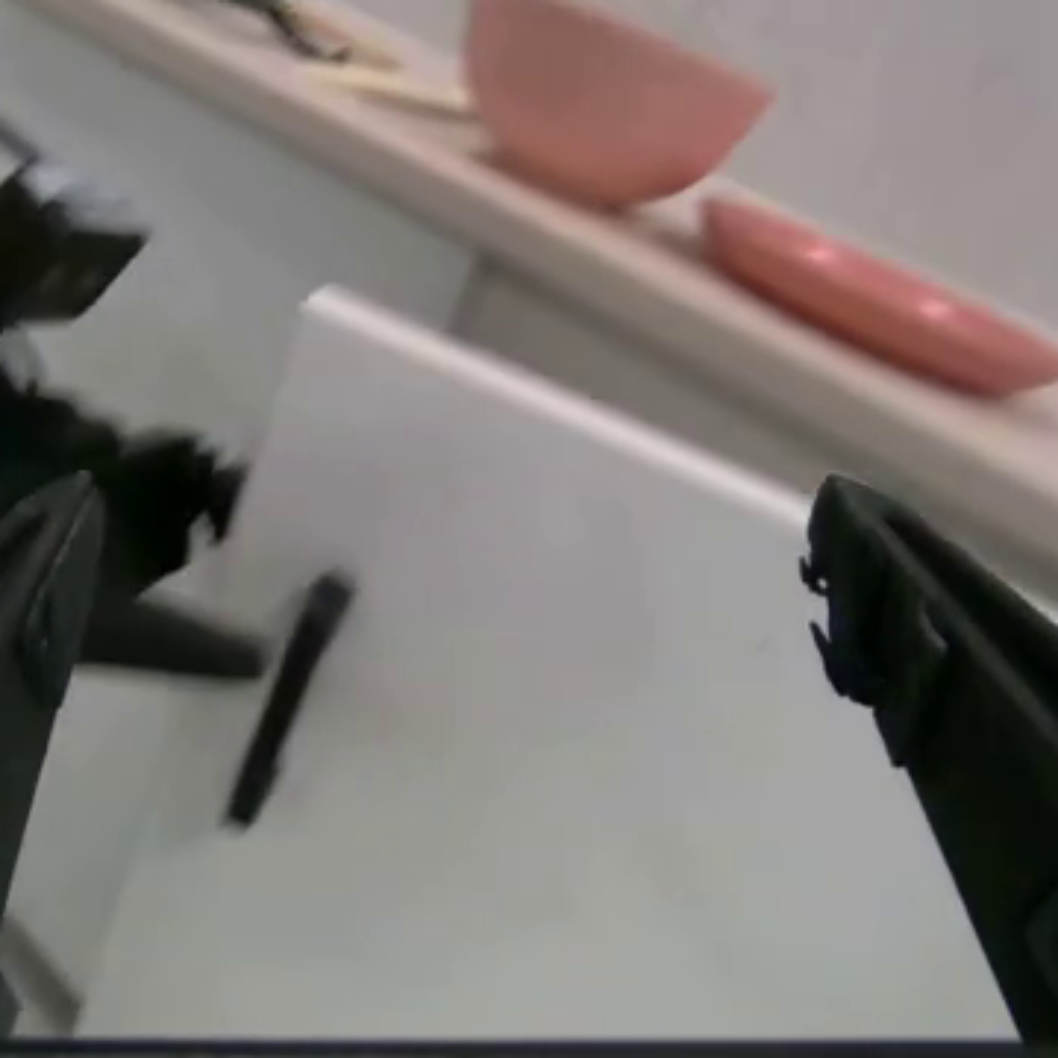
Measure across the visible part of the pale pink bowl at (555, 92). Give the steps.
Physical size: about 12.0 cm
Edge pixels: (465, 55), (718, 160)
Size in pixels = sqrt((718 - 465)^2 + (160 - 55)^2) = 274 px
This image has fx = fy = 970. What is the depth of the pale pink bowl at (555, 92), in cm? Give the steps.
Distance from the camera = focal length * physical size / size in pixels = 970 * 12.0 / 274 = 42.5 cm
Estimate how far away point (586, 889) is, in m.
0.298
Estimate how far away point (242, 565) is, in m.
0.296
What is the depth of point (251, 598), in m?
0.300
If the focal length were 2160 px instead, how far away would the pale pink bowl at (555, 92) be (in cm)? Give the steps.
Distance from the camera = focal length * physical size / size in pixels = 2160 * 12.0 / 274 = 94.6 cm
